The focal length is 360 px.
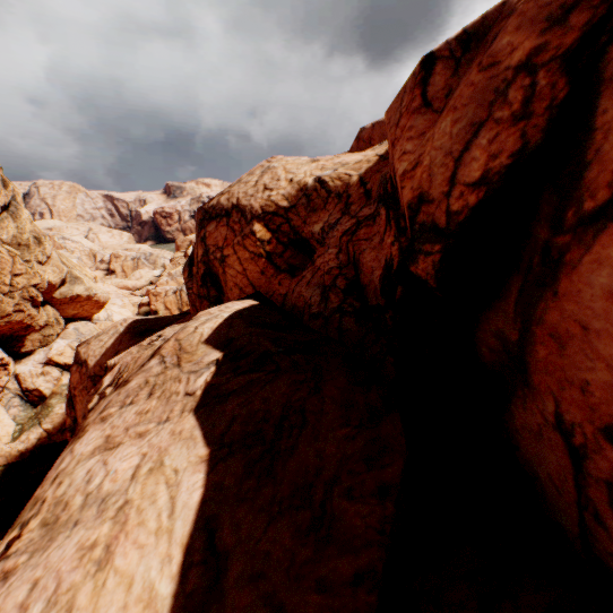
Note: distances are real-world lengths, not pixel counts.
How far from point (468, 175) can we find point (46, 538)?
1092cm

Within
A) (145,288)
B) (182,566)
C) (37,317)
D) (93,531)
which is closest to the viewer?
(182,566)

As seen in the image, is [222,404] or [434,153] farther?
[222,404]

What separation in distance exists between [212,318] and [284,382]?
5.11 m

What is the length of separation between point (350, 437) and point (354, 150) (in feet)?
82.7

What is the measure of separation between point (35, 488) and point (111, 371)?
2454 cm

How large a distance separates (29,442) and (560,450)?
43.8m

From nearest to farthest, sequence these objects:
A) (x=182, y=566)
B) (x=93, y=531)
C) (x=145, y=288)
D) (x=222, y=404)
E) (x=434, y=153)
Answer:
(x=182, y=566) → (x=93, y=531) → (x=434, y=153) → (x=222, y=404) → (x=145, y=288)

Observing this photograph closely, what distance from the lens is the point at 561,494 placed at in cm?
644

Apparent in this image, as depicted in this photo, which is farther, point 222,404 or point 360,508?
point 222,404

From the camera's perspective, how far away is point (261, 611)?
539 cm

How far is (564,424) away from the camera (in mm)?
6231

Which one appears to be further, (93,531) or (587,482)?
(93,531)

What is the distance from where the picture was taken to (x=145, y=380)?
10.8 m

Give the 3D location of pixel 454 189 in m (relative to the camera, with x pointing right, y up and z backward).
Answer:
(3.23, 2.56, -7.89)

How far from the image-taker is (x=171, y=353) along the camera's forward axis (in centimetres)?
1153

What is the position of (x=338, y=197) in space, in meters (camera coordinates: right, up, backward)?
(1.25, 4.19, -13.97)

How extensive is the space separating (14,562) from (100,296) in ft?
147

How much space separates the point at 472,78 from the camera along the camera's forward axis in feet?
22.8

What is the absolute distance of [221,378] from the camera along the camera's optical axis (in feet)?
31.1

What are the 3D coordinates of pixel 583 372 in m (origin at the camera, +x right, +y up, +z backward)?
(4.56, -1.09, -5.84)

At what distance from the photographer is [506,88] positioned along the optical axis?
20.9 ft

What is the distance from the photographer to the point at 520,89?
19.8 ft
